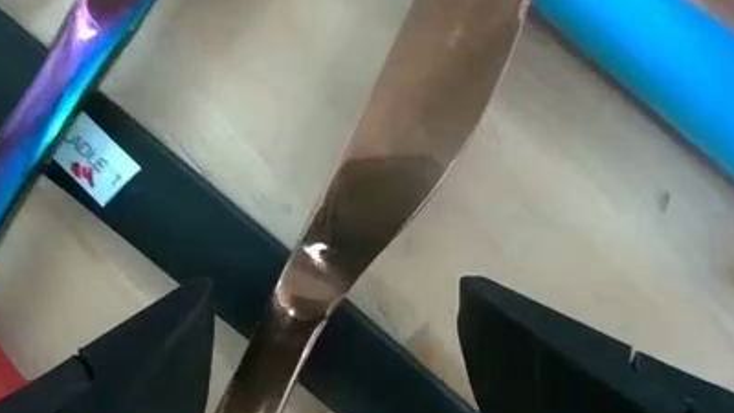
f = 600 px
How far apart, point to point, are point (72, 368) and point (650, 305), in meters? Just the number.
0.110

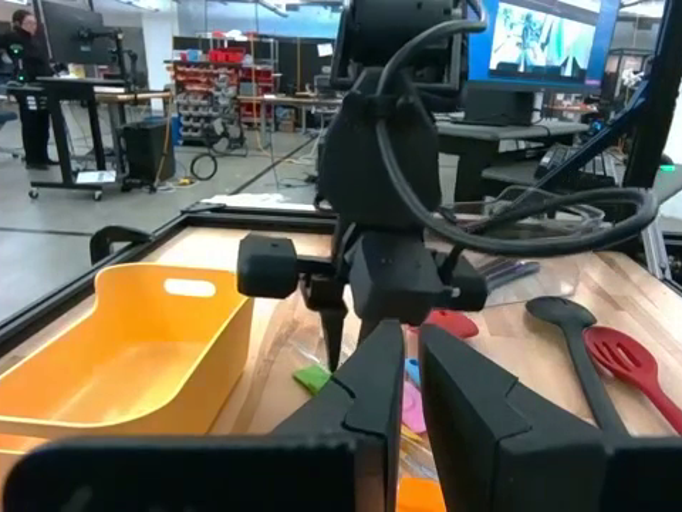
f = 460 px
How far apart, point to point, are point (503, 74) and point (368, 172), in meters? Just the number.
0.918

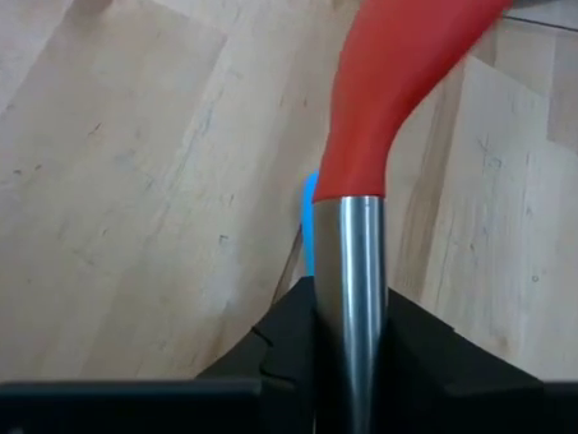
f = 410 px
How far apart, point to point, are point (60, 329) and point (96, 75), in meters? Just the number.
0.087

